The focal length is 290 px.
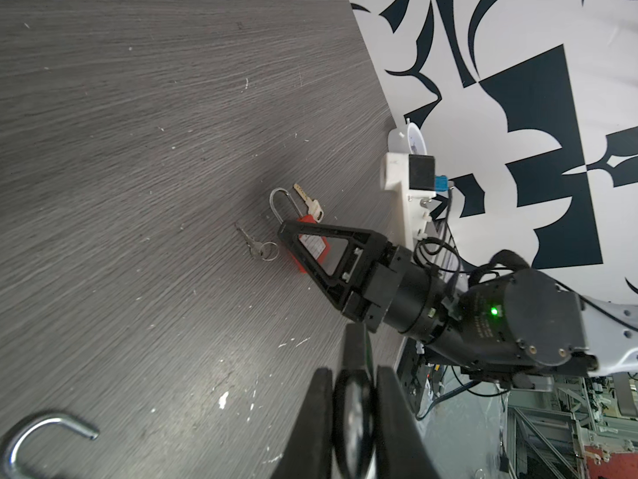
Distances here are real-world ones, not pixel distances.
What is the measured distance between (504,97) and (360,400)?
61.5 centimetres

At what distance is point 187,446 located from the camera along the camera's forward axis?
225 mm

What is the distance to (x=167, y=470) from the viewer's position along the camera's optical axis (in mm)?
215

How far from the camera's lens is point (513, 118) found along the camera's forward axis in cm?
50.9

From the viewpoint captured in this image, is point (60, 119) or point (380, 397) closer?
point (380, 397)

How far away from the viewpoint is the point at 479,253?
2.281 feet

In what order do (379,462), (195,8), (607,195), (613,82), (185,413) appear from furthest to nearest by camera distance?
(607,195) → (613,82) → (195,8) → (185,413) → (379,462)

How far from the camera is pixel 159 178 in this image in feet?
0.763

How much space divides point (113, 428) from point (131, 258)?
0.095 m

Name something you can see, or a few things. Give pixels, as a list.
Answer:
- ring (272, 250)
- red padlock (306, 219)

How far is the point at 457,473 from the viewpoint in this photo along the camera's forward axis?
523 millimetres

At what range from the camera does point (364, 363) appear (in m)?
0.086

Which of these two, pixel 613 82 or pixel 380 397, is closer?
pixel 380 397

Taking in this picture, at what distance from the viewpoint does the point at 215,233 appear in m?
0.259

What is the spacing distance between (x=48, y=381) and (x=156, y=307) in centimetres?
5.9

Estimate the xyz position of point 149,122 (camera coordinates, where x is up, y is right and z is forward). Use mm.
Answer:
(83, -126, 232)

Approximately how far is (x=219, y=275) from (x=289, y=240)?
2.51 inches

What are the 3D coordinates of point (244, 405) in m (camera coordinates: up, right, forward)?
(-0.127, -0.059, 0.258)
